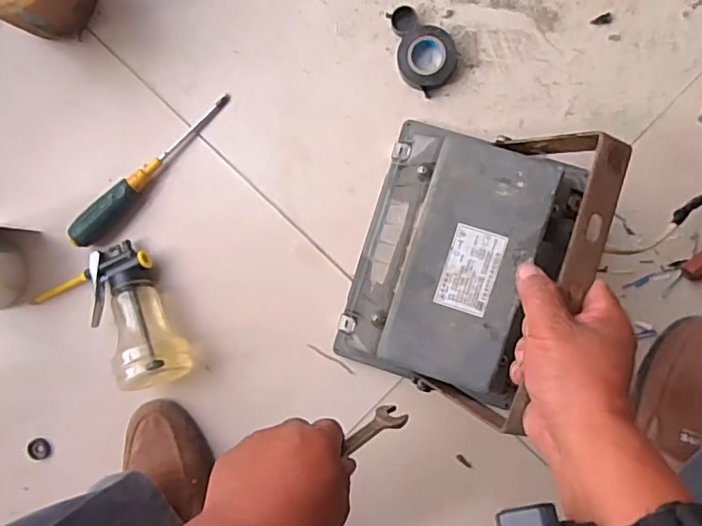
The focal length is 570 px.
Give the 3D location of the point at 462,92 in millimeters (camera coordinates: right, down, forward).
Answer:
(114, -172, 599)

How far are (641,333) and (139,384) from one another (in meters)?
0.518

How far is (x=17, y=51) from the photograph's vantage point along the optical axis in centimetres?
63.7

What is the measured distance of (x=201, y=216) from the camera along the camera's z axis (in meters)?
0.641

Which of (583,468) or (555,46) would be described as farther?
(555,46)

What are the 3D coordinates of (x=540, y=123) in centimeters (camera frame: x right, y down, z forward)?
(19.3, -13.9, 59.1)

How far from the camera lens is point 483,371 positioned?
438 millimetres

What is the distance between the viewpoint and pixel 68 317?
65.0 cm

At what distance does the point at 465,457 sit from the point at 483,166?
0.326 meters

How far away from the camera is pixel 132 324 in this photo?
1.976 feet

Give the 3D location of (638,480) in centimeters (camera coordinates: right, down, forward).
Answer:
(14.9, 11.3, 28.8)

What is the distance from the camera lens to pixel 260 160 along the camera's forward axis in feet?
2.070

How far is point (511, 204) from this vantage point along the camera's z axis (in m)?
0.436

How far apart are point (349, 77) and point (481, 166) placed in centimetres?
22.9

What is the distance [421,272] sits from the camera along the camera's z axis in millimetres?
448

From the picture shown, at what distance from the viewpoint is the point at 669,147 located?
0.573 meters

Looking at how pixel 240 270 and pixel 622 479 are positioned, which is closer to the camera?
pixel 622 479

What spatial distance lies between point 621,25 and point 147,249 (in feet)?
1.775

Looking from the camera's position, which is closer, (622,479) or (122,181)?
(622,479)

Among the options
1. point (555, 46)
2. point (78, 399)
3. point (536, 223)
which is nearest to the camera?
point (536, 223)

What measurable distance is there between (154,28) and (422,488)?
57.8 centimetres

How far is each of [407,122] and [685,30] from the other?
0.279 m

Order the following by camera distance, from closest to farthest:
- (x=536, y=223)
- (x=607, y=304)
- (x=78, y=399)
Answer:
(x=607, y=304), (x=536, y=223), (x=78, y=399)
